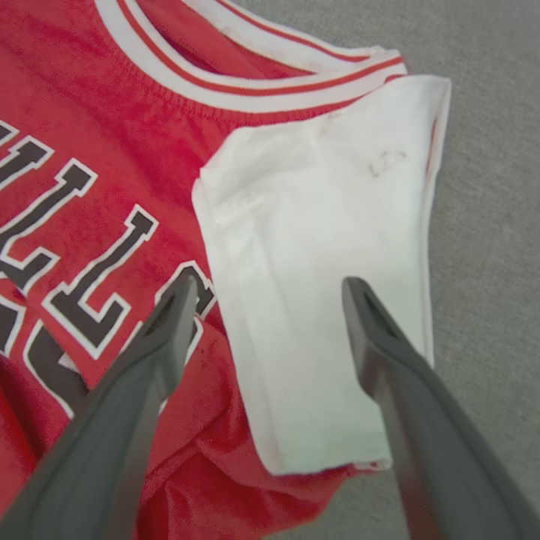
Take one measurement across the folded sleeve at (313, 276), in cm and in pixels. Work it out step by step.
Actual span ≈ 13.6 cm
Opposite edges: (301, 473), (323, 115)
Apparent span = √((323 − 301)² + (473 − 115)²) = 359 px
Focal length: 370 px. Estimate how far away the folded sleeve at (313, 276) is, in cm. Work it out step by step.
Distance = focal length × actual span / apparent span = 370 × 13.6 / 359 = 14.0 cm
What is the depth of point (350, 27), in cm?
19.4
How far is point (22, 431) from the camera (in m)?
0.138
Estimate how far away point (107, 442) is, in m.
0.065
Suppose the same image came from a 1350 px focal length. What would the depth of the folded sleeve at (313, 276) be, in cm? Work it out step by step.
Distance = focal length × actual span / apparent span = 1350 × 13.6 / 359 = 51.1 cm
